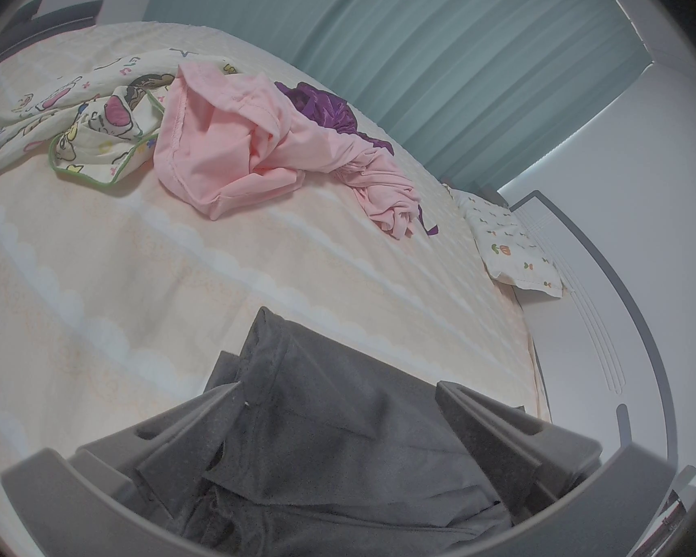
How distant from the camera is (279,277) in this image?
0.151 meters

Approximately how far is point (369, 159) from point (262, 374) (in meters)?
0.292

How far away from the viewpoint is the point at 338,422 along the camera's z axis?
0.384 feet

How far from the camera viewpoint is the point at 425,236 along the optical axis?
0.405 m

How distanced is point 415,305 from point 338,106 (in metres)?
0.352

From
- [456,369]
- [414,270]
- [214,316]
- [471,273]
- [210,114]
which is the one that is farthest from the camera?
[471,273]

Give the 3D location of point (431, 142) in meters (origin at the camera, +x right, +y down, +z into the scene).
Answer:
(0.554, -0.891, 1.191)

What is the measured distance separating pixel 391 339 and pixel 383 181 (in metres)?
0.224

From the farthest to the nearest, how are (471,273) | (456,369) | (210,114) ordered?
(471,273), (456,369), (210,114)

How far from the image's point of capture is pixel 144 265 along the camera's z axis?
3.61 inches

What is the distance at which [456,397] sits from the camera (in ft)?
0.237

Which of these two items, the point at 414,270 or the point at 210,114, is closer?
the point at 210,114

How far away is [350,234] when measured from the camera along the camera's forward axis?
0.779ft

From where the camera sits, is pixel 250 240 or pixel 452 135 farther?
pixel 452 135

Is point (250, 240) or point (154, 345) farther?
point (250, 240)

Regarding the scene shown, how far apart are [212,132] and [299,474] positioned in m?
0.247

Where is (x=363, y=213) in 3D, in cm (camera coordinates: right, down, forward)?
(2.1, -8.9, 28.5)

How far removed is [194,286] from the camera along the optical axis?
109 mm

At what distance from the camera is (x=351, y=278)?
0.202m

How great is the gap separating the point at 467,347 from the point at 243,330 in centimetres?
31.7

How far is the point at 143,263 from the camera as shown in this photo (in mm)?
92

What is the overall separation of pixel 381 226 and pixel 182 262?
249mm

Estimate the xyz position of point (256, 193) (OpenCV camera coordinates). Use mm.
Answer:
(-76, -71, 160)
